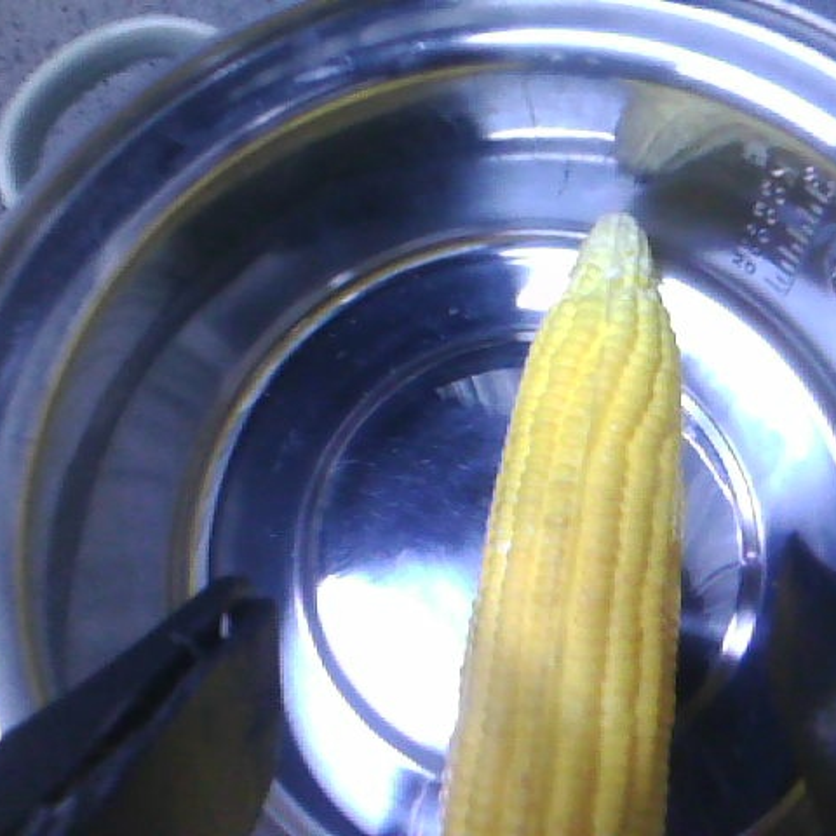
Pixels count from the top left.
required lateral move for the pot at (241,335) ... left
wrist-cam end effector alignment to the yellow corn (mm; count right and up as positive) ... 6, -30
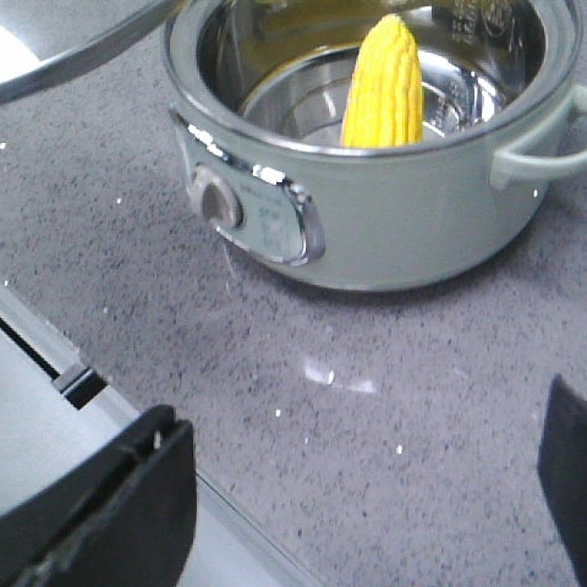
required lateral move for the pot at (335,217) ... left
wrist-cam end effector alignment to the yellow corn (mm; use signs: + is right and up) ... 14, 38
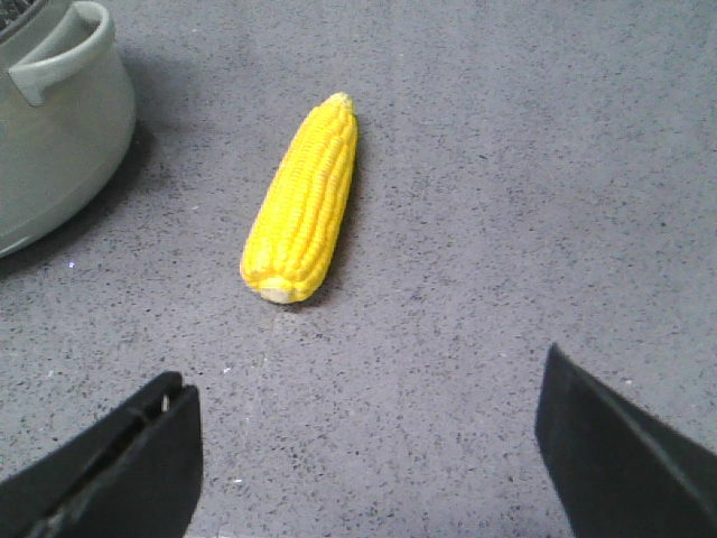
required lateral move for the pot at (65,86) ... left
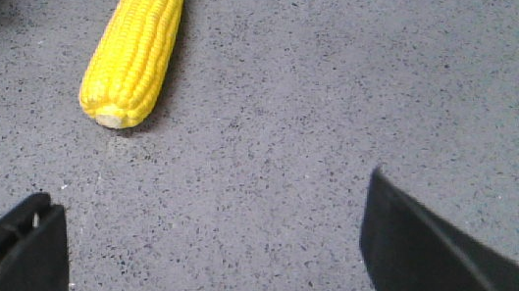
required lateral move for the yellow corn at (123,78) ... left
